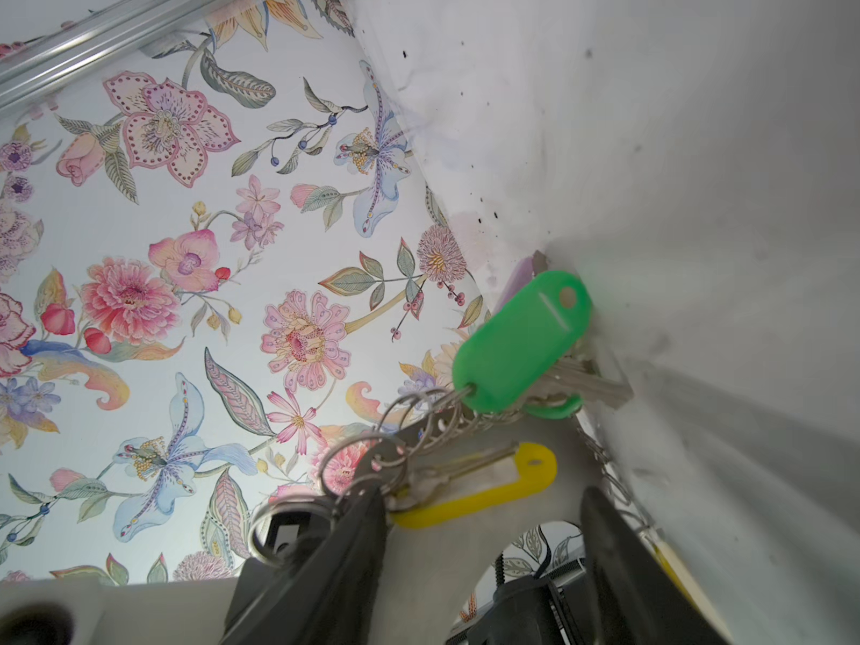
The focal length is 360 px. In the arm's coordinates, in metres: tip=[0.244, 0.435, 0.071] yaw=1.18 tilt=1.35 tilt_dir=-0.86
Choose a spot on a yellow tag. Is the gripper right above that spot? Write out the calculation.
Yellow tag: at (441, 509)
Spot straight below the gripper: (664, 407)
Error right in the picture ≈ 0.001 m
Error up in the picture ≈ -0.015 m
Picture right, in the arm's axes = (cos(yaw), sin(yaw)) = (cos(1.18), sin(1.18)) = (0.381, 0.925)
Picture up, in the arm's axes = (-sin(yaw), cos(yaw)) = (-0.925, 0.381)
Move = error right × picture right + error up × picture up = 0.001 × (0.381, 0.925) + (-0.015) × (-0.925, 0.381) = (0.014, -0.005) m
Target = tip + move = (0.244, 0.435) + (0.014, -0.005) = (0.258, 0.430) m
Length of the move = √(0.014² + (-0.005)²) = 0.015 m
Lined up (within 0.02 m)? 0.015 < 0.02, so yes
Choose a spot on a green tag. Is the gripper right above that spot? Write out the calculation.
Green tag: at (527, 337)
Spot straight below the gripper: (664, 407)
Error right in the picture ≈ -0.031 m
Error up in the picture ≈ -0.008 m (as if seen from straight overhead; perspective puts the point's pixel above the landing spot)
Picture right, in the arm's axes = (cos(yaw), sin(yaw)) = (cos(1.18), sin(1.18)) = (0.381, 0.925)
Picture up, in the arm's axes = (-sin(yaw), cos(yaw)) = (-0.925, 0.381)
Move = error right × picture right + error up × picture up = -0.031 × (0.381, 0.925) + (-0.008) × (-0.925, 0.381) = (-0.004, -0.032) m
Target = tip + move = (0.244, 0.435) + (-0.004, -0.032) = (0.240, 0.403) m
Length of the move = √((-0.004)² + (-0.032)²) = 0.032 m
Lined up (within 0.02 m)? 0.032 ≥ 0.02, so no
